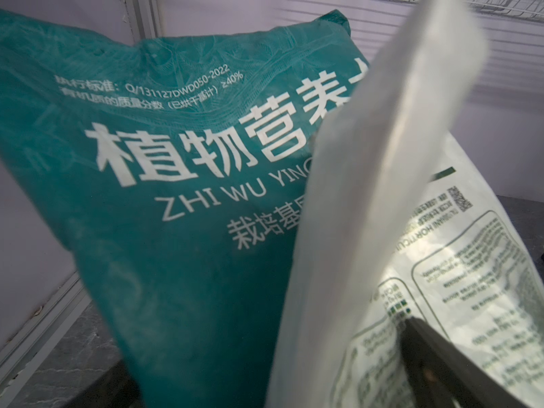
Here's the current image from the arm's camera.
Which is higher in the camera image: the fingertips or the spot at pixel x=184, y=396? The fingertips.
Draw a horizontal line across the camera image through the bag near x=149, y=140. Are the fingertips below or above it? Below.
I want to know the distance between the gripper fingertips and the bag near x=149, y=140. 9.7 centimeters.
